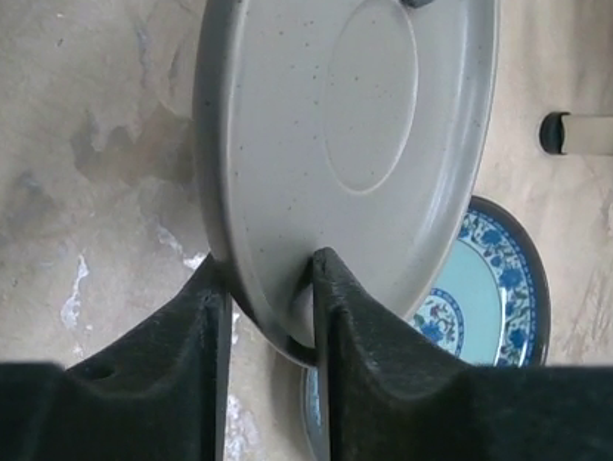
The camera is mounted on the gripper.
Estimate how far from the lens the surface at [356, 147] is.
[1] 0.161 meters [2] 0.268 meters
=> 1
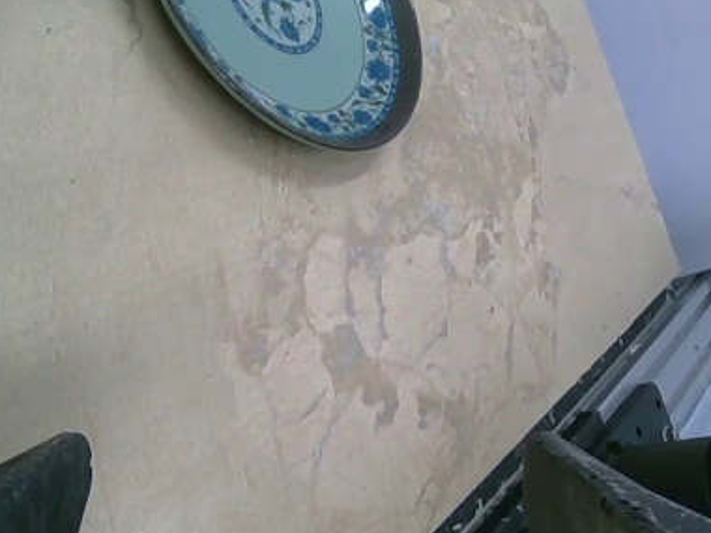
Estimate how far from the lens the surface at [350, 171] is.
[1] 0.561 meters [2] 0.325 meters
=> 2
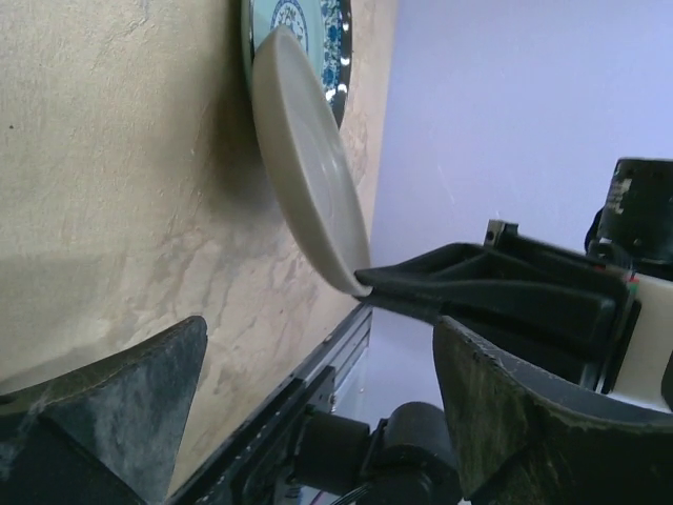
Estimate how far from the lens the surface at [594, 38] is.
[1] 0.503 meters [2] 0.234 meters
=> 1
